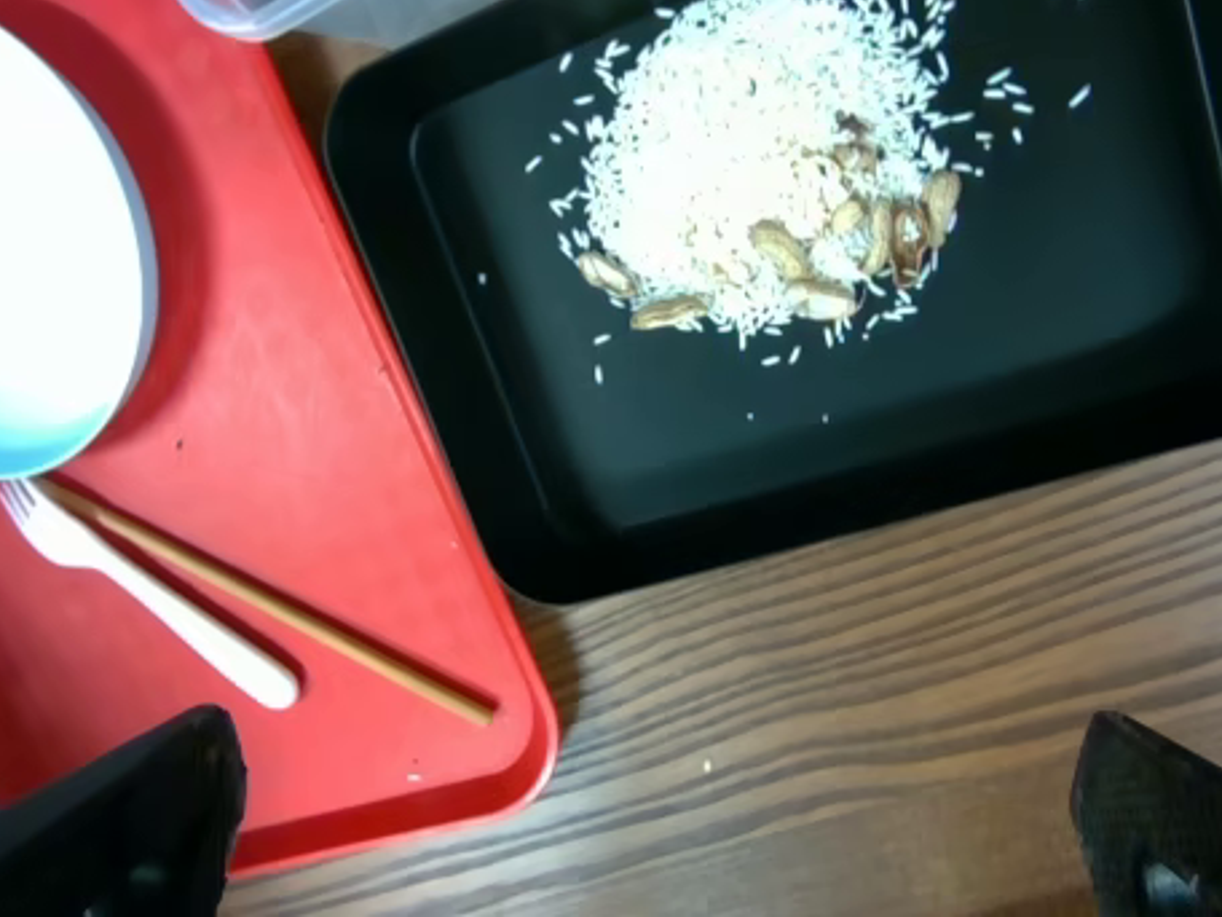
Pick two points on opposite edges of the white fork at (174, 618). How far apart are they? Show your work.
Physical size ~ 15.9 cm
Endpoints: (2, 494), (293, 704)
Size in the image = sqrt((293 - 2)**2 + (704 - 494)**2) = 359 px
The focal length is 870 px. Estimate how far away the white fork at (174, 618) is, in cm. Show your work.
Distance = focal length * physical size / size in the image = 870 * 15.9 / 359 = 38.5 cm
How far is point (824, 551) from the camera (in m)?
0.319
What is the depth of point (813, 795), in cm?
34.6
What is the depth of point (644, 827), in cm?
36.5
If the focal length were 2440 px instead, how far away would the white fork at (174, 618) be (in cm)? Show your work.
Distance = focal length * physical size / size in the image = 2440 * 15.9 / 359 = 108.1 cm
